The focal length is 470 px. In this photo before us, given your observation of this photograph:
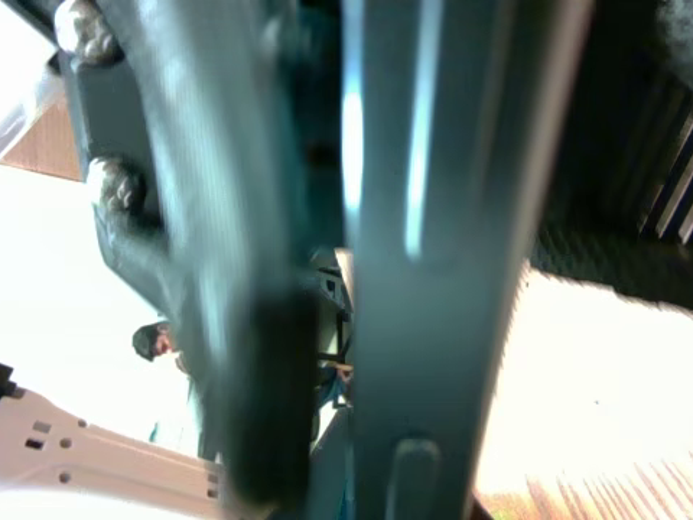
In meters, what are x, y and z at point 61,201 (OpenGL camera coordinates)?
(-1.644, 0.339, -2.837)

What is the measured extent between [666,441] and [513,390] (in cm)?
12.5

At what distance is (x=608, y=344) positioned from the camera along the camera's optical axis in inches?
10.88

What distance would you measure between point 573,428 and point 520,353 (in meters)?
0.071

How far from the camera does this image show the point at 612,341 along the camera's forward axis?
10.76 inches

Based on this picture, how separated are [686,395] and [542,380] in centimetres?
10.5

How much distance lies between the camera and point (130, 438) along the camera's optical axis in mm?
291

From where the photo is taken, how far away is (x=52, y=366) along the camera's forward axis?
2.916 m

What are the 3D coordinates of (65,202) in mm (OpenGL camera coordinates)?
(-1623, 331, -2843)

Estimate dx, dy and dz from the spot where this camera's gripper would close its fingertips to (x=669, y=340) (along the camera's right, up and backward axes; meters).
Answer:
(0.168, -0.009, -0.146)

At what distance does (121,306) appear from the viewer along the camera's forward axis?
2961 mm

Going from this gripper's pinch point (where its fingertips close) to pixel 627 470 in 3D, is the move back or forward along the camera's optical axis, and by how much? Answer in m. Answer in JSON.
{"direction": "forward", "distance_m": 0.158}

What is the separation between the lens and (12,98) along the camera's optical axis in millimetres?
161

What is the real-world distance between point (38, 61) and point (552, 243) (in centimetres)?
15.9

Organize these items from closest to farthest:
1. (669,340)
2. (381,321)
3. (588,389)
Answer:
(381,321), (669,340), (588,389)

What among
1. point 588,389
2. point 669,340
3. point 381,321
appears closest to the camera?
point 381,321

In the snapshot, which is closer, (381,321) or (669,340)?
(381,321)

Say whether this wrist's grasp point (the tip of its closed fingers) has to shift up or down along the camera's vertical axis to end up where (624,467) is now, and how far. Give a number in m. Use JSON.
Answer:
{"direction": "down", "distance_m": 0.085}

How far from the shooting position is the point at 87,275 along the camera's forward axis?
114.21 inches

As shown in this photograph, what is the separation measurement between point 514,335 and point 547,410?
0.208ft

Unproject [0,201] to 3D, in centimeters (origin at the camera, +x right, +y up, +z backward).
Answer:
(-195.6, 33.2, -280.5)

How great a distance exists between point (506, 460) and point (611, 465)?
9.7cm

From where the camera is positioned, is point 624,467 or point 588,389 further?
point 588,389

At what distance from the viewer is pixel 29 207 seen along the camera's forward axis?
282.0 cm

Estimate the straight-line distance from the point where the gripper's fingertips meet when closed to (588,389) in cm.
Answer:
24.6

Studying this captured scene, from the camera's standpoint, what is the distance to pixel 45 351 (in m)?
2.903
